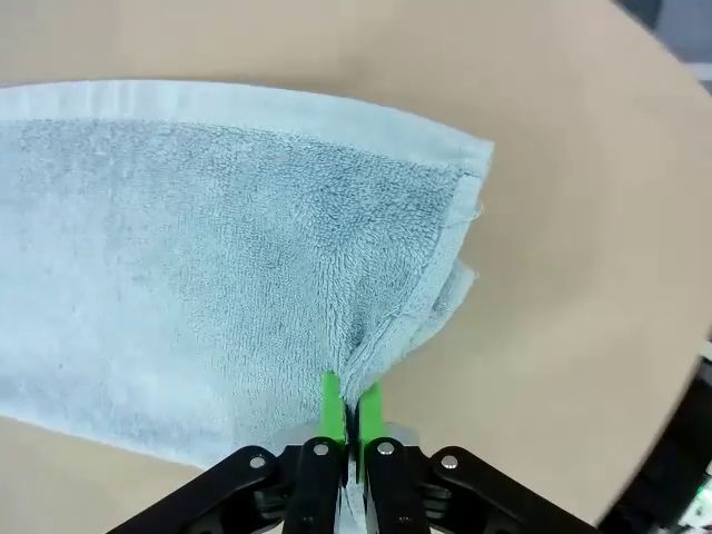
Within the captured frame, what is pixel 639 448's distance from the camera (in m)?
0.336

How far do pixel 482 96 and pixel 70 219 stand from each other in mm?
208

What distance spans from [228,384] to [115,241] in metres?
0.085

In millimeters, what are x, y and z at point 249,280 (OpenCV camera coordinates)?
(-46, 2, 168)

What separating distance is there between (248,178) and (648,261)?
0.902 feet

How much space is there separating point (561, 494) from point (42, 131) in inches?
19.10

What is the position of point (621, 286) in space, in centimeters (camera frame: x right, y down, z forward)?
(18.7, 0.8, 24.6)

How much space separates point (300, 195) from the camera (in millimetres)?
160

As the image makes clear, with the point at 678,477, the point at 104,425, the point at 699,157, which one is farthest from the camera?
the point at 678,477

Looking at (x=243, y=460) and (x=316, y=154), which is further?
(x=316, y=154)

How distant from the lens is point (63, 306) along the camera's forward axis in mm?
162

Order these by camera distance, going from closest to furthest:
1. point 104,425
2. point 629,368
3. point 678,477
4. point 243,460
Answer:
point 243,460 < point 104,425 < point 629,368 < point 678,477

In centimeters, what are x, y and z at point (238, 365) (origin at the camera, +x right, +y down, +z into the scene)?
(-5.5, 4.1, 17.8)

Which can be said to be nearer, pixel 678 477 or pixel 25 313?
pixel 25 313

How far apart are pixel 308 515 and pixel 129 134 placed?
157 mm

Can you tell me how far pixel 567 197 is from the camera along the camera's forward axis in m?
0.213

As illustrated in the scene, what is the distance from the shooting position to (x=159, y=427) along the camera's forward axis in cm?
18.5

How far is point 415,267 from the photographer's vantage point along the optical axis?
0.536ft

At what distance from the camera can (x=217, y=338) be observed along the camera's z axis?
174mm

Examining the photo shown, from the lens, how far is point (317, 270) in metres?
0.167

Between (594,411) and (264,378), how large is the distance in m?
0.273

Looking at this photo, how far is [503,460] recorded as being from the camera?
27.9cm

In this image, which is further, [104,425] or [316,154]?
[104,425]
